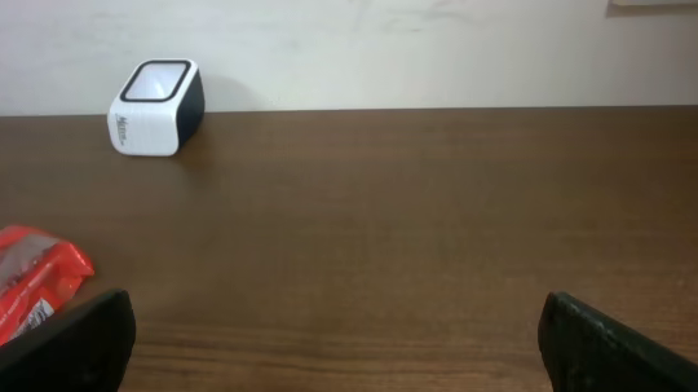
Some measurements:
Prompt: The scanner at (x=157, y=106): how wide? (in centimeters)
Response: Around 12.3 centimeters.

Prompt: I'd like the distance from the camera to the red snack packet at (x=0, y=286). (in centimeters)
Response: Around 28.7 centimeters.

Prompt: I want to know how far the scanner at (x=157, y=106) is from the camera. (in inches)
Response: Around 19.9 inches.

